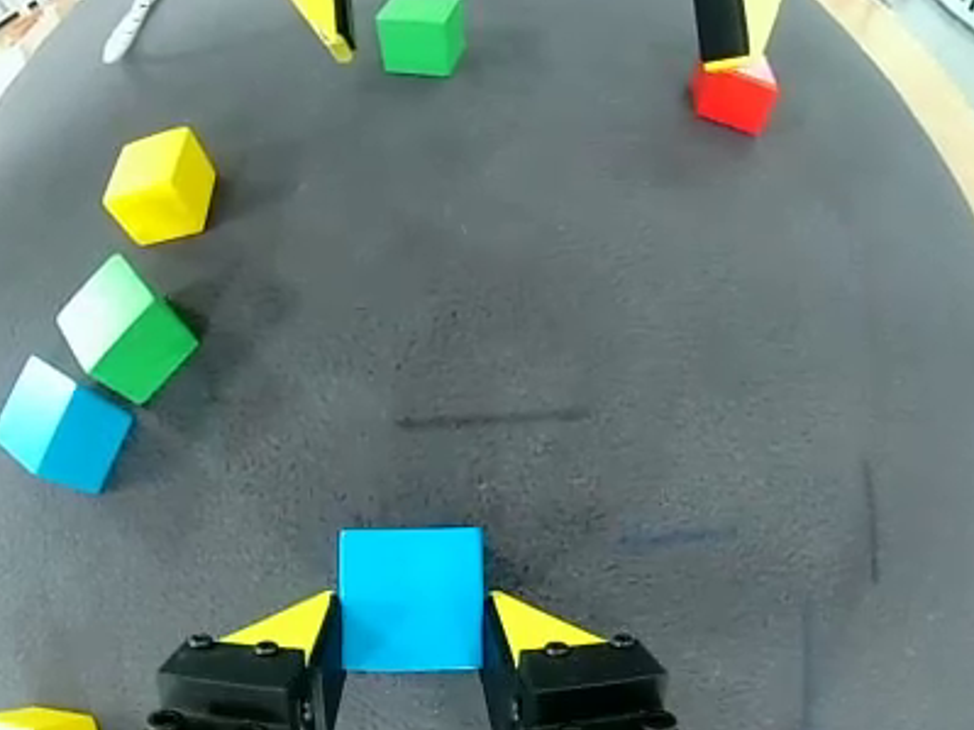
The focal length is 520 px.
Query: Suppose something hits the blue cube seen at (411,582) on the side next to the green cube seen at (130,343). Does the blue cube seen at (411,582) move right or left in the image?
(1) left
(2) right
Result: 2
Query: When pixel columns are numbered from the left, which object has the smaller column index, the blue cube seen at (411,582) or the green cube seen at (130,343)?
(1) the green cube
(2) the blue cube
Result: 1
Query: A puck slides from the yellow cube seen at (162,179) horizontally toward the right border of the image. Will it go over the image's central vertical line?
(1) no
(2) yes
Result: 2
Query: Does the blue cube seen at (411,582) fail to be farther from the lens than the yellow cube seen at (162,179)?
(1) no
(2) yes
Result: 2
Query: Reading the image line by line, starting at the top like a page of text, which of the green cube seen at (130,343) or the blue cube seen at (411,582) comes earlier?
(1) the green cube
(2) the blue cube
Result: 1
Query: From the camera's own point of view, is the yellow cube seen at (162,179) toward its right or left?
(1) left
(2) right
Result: 1
